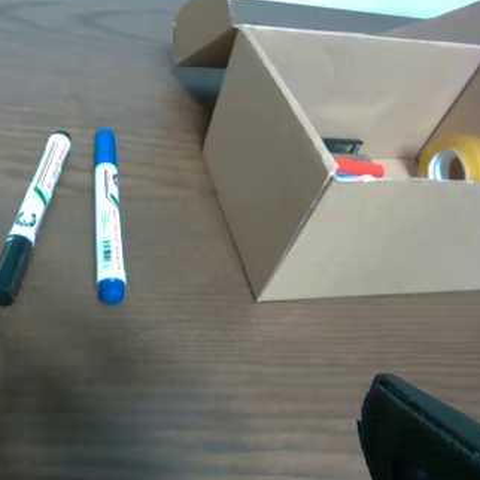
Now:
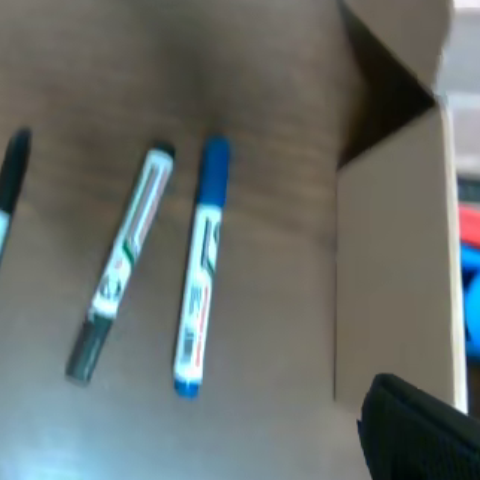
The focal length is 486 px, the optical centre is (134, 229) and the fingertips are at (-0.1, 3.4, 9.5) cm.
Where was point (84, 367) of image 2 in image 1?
[10, 279]
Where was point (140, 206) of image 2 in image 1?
[45, 164]
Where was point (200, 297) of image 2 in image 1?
[110, 218]
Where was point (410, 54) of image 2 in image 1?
[213, 25]
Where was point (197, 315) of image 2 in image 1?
[110, 230]
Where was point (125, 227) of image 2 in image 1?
[35, 178]
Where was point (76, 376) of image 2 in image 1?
[2, 287]
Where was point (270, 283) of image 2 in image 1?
[169, 221]
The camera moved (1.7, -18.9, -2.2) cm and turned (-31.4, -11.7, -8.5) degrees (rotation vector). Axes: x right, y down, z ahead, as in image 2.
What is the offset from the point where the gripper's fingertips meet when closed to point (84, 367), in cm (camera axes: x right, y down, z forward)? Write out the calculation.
Same point in image 1: (10, 279)
Lens distortion: small
Without the rotation = (10, 279) rotated by (31.4, 11.7, 8.5) degrees = (121, -14)
Disparity in y = -14 - 367 = -381 px
Pixels from centre = -14 - 229 = -243 px
Depth = (focal length * move down - pixels from centre * move ahead) / disparity = (486 * (-18.9) - (-243) * (-2.2)) / (-381) = (-9185.4 - 534.6) / (-381) = -9720 / (-381) = 25.5 cm
Right of the camera = (x - centre x) * depth / focal length = (84 - 134) * 25.5 / 486 = -2.6 cm
Down from the camera = (y - centre y) * depth / focal length = (367 - 229) * 25.5 / 486 = 7.2 cm
Offset = (right, down, depth) - fingertips = (-2.6, 7.2, 25.5) - (-0.1, 3.4, 9.5) = (-2.5, 3.8, 16.0) cm
Would the fingertips close on that exact spot? no
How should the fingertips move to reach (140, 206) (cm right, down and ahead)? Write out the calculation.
Same point in image 1: (45, 164)
Lens distortion: small
Without the rotation = (45, 164) rotated by (31.4, 11.7, 8.5) degrees = (174, -170)
Disparity in y = -170 - 206 = -376 px
Pixels from centre = -170 - 229 = -399 px
Depth = (focal length * move down - pixels from centre * move ahead) / disparity = (486 * (-18.9) - (-399) * (-2.2)) / (-376) = (-9185.4 - 877.8) / (-376) = -10063.2 / (-376) = 26.8 cm
Right of the camera = (x - centre x) * depth / focal length = (140 - 134) * 26.8 / 486 = 0.3 cm
Down from the camera = (y - centre y) * depth / focal length = (206 - 229) * 26.8 / 486 = -1.3 cm
Offset = (right, down, depth) - fingertips = (0.3, -1.3, 26.8) - (-0.1, 3.4, 9.5) = (0.4, -4.7, 17.3) cm
Would the fingertips close on that exact spot? no
